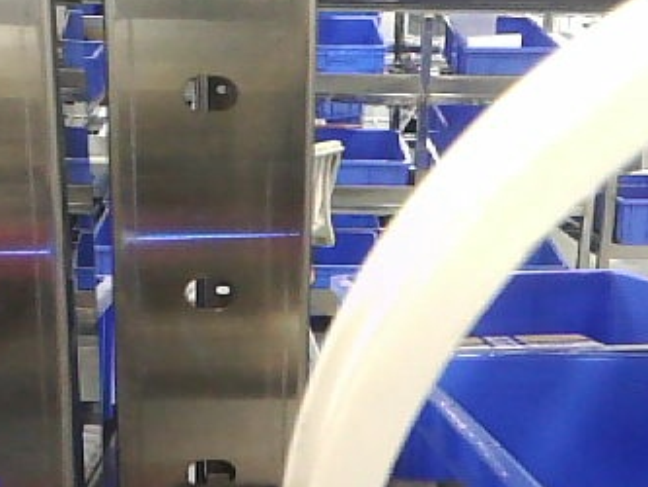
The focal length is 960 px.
Between point x=195, y=419 and the white PVC pipe at x=516, y=221, the one lying at greater depth is point x=195, y=419.
For point x=143, y=322 versus point x=596, y=281, closer to the camera is point x=143, y=322.
The distance between the camera and point x=576, y=96 comes out to 3.2 inches.
Measured in 3D, the distance from point x=143, y=322 to the white PVC pipe at x=516, y=221 is 6.0 inches.
